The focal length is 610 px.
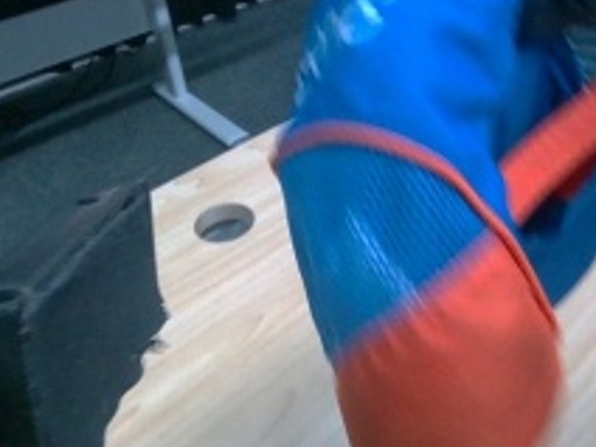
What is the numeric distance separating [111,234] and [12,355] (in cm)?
2.2

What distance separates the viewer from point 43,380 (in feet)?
0.232

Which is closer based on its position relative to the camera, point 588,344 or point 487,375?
point 487,375

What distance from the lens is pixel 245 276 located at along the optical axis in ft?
1.505

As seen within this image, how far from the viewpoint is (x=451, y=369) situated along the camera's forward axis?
10.7 cm

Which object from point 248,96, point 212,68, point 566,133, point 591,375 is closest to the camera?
point 566,133

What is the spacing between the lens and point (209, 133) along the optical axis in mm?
1779

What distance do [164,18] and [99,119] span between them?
40.6 centimetres

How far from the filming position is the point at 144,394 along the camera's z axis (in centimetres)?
39.0

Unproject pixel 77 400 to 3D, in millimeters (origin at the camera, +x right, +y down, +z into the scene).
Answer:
(-27, 22, 78)

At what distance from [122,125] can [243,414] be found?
5.436ft

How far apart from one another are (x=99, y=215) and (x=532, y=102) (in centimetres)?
12.2

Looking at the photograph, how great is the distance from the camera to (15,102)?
204.7 cm

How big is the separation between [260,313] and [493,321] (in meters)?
0.331

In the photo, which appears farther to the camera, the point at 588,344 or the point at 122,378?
the point at 588,344

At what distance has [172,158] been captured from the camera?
1.724 m

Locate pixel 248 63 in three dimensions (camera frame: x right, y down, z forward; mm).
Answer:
(-169, -560, 2123)

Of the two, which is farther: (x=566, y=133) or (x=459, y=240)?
(x=566, y=133)

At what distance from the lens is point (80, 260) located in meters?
0.077

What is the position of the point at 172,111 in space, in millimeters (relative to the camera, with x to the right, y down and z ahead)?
(-390, -355, 1933)

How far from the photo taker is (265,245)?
48.3 cm

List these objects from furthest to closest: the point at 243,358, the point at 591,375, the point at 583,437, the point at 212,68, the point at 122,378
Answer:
the point at 212,68, the point at 243,358, the point at 591,375, the point at 583,437, the point at 122,378

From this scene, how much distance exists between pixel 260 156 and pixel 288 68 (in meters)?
1.556
